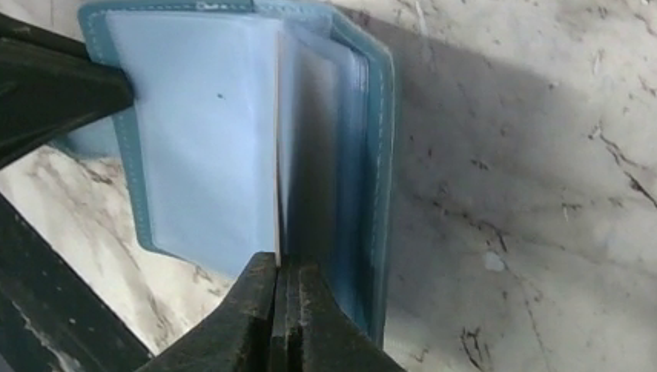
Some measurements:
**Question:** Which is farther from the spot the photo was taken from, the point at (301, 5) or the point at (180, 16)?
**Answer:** point at (180, 16)

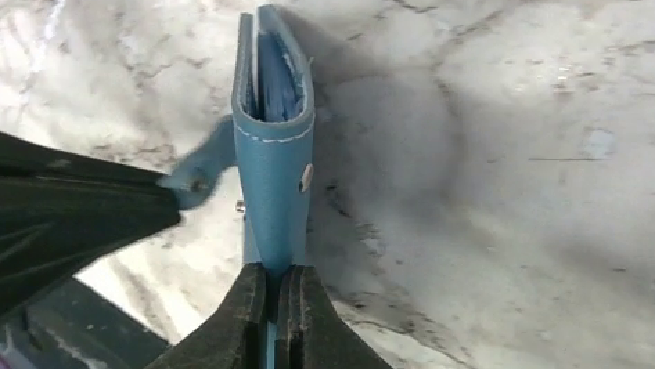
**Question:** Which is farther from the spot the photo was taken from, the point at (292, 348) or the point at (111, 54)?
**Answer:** point at (111, 54)

